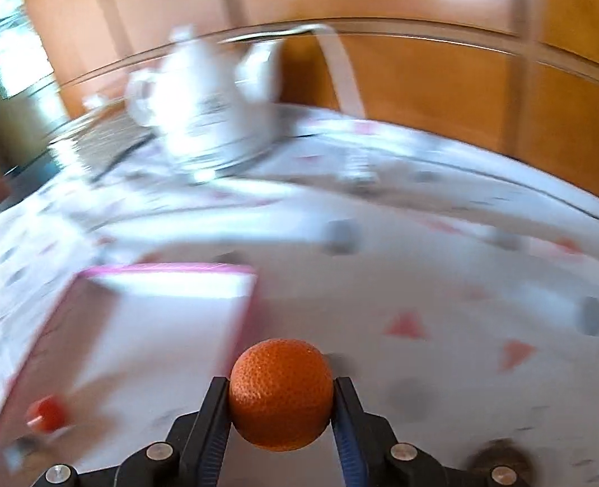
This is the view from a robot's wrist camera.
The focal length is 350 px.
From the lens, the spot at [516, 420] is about 6 in away.
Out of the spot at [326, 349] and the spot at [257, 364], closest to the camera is the spot at [257, 364].
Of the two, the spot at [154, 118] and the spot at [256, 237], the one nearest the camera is the spot at [256, 237].
